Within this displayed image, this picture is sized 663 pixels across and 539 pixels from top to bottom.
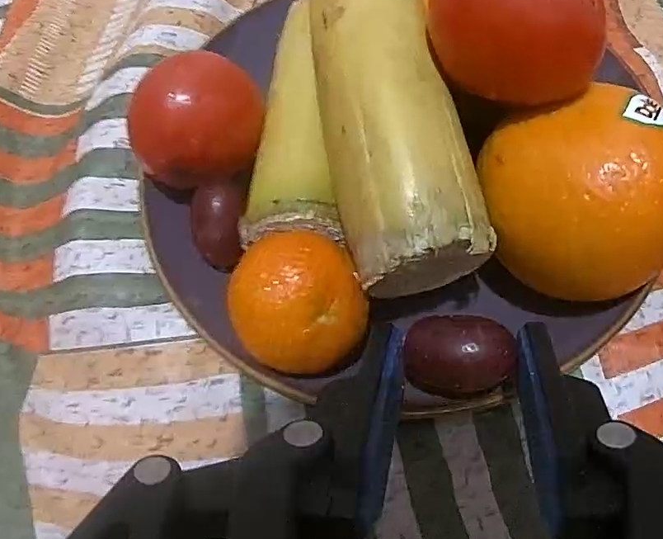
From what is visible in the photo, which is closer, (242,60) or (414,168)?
(414,168)

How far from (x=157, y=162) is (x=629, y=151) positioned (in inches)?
5.30

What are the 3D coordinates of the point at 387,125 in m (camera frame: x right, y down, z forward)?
(0.013, -0.035, 0.119)

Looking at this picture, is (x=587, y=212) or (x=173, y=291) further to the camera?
(x=173, y=291)

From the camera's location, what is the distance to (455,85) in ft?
0.424

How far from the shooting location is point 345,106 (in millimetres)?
126

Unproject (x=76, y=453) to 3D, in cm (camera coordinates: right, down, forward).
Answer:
(-8.5, 5.9, 14.1)

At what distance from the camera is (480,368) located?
114 mm

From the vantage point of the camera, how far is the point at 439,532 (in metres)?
0.124

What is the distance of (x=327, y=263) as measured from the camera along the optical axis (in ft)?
0.410

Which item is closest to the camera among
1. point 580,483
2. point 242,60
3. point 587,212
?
point 580,483

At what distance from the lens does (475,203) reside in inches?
4.67

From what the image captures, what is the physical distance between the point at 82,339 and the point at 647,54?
0.865 ft

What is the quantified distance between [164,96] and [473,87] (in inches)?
3.61

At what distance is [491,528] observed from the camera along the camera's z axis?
12.3 centimetres

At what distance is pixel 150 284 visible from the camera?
162mm

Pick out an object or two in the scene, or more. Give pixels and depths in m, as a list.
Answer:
- sticker [646,111]: 0.108 m
- smaller tomato [196,115]: 0.143 m
- small dark red fruit [460,354]: 0.115 m
- dark plate [168,247]: 0.159 m
- small mandarin [298,300]: 0.122 m
- large tomato [514,17]: 0.102 m
